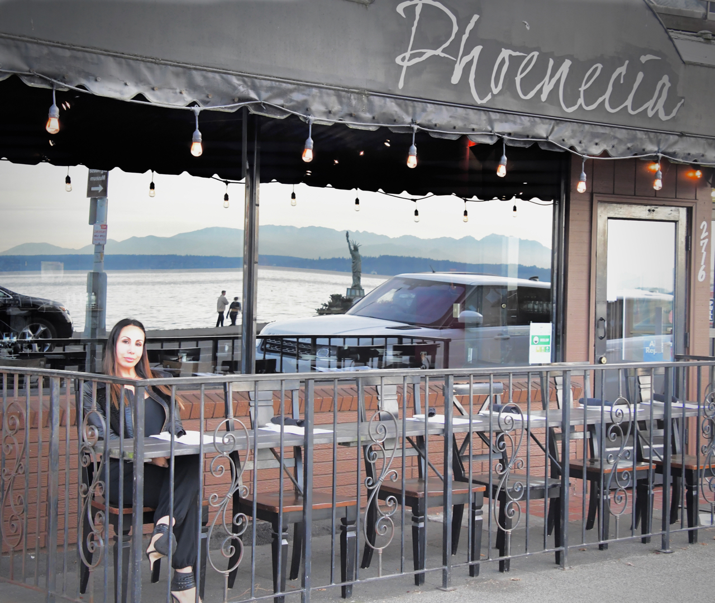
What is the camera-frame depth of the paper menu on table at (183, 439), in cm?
425.0
